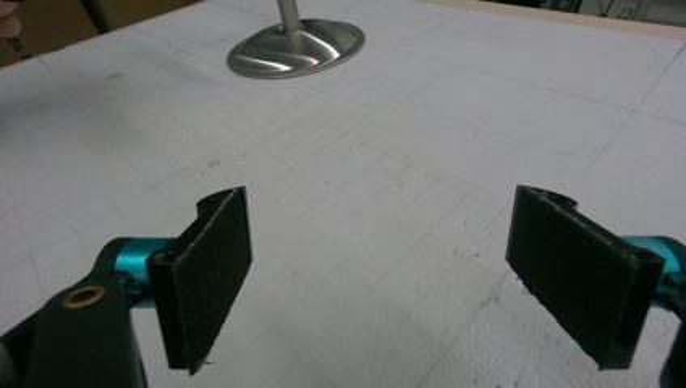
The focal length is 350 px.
checking depth order, the spot at pixel (444, 354) or the spot at pixel (296, 199) nearer the camera?
the spot at pixel (444, 354)

For this photo, is the spot at pixel (230, 183) or the spot at pixel (337, 296) closer to the camera?
the spot at pixel (337, 296)

Need to know how much deeper the spot at pixel (149, 80) is than the spot at pixel (387, 223).
18.1 cm

Tell me how far it is between the spot at pixel (149, 80) and the spot at pixel (337, 296).
33.1 cm

Tell me how far into the scene the spot at pixel (196, 320) sits, measured from the camera.
7.3 cm

